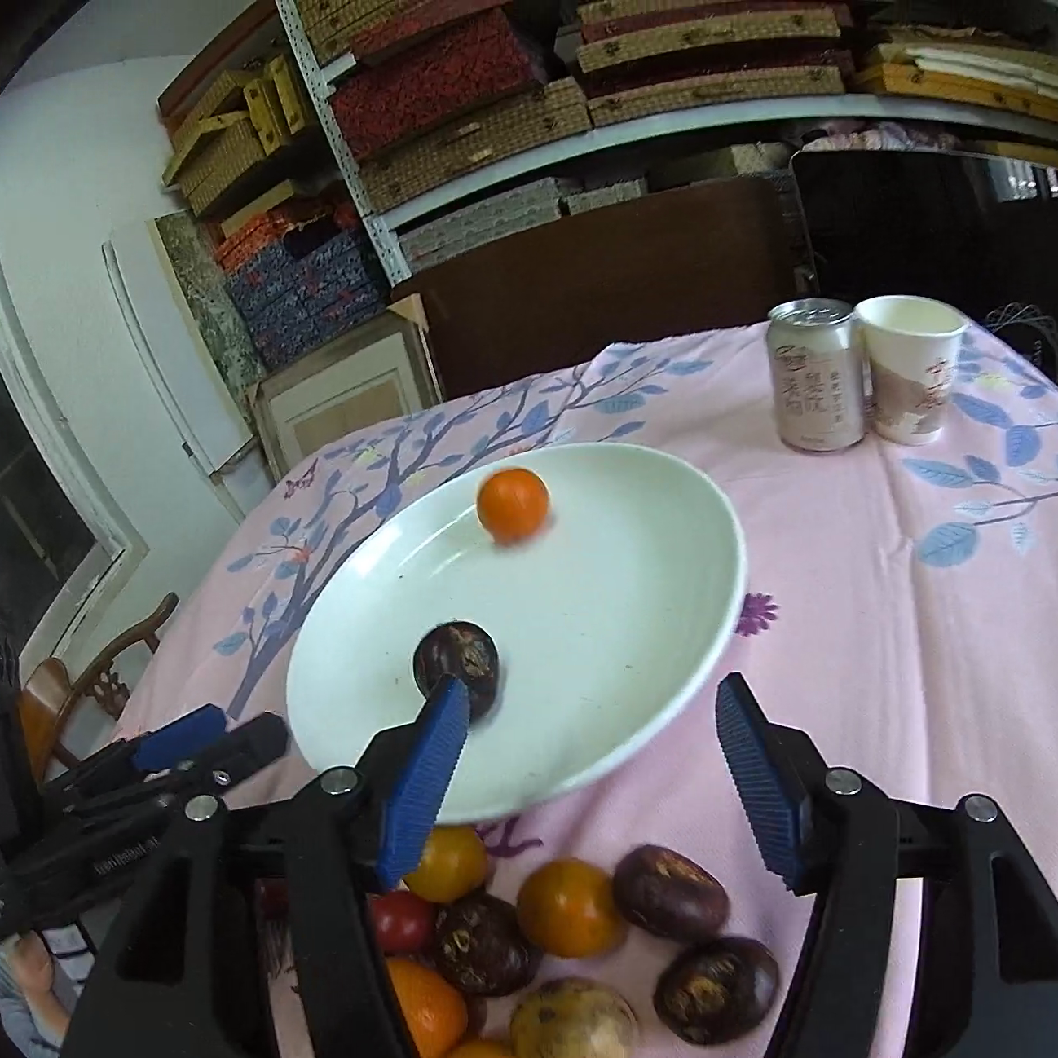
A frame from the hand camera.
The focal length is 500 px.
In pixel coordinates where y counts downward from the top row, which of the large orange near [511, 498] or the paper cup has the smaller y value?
the paper cup
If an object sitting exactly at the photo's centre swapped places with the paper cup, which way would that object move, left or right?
right
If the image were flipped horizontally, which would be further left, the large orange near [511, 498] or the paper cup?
the paper cup
